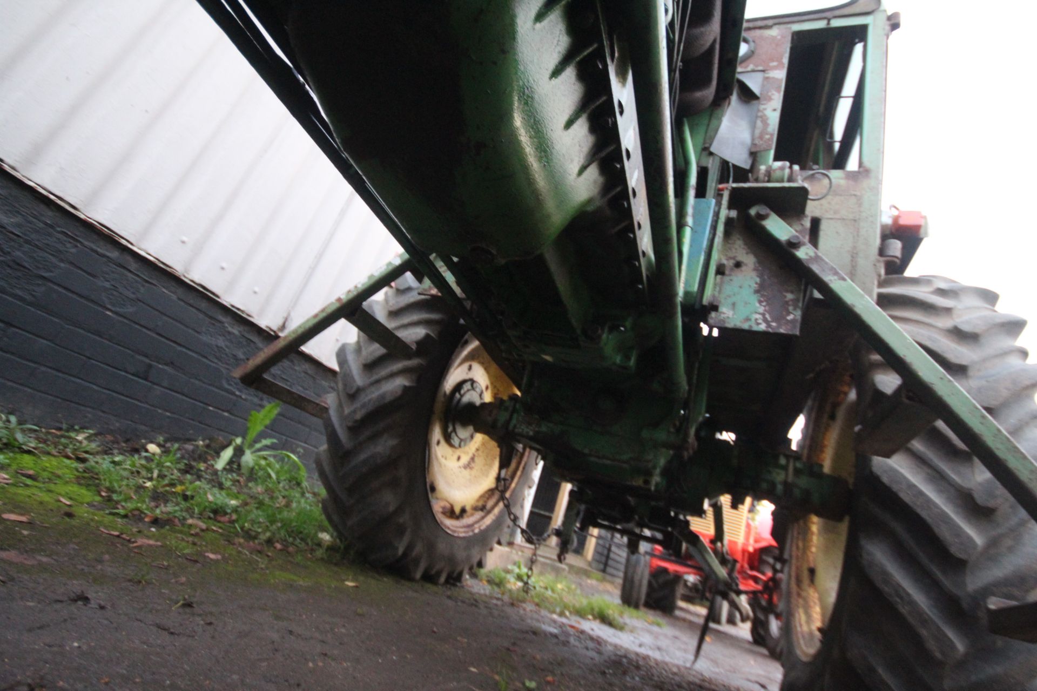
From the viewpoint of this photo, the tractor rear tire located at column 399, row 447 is two hundred sixty-nine centimetres away.
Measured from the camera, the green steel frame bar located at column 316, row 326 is two hundred thirty-seven centimetres away.
